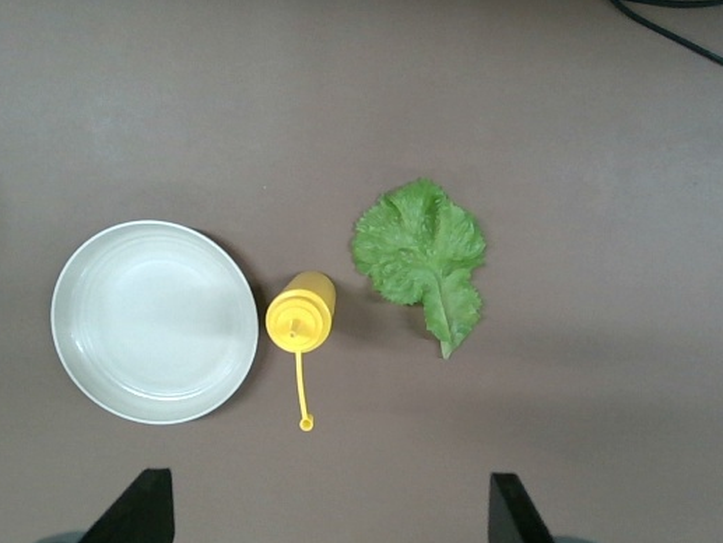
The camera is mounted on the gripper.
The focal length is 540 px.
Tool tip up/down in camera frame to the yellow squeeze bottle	Up.
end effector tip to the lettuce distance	36.6 cm.
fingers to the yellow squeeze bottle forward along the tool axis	22.2 cm.
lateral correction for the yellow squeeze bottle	Left.
